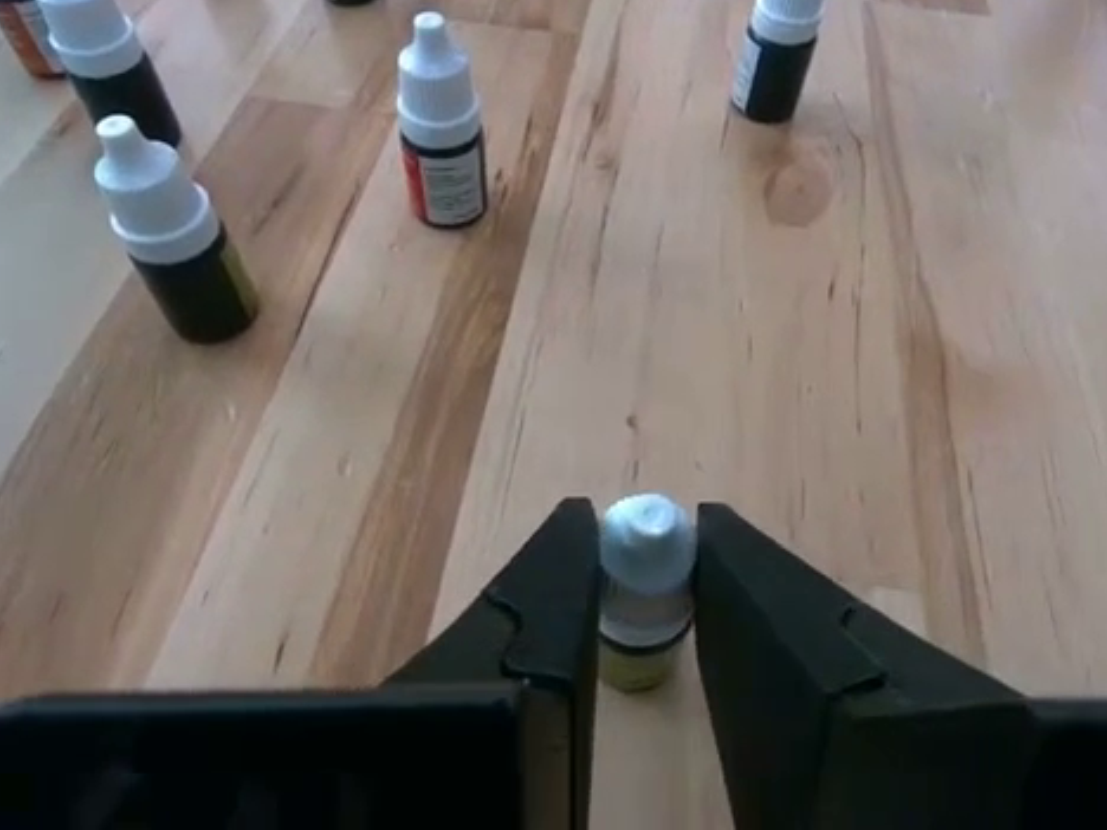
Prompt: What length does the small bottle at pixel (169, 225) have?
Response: about 1.9 inches

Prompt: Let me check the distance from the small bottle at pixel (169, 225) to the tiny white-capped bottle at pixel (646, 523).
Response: about 4.3 inches

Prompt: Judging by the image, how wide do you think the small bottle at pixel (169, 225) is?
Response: about 0.7 inches

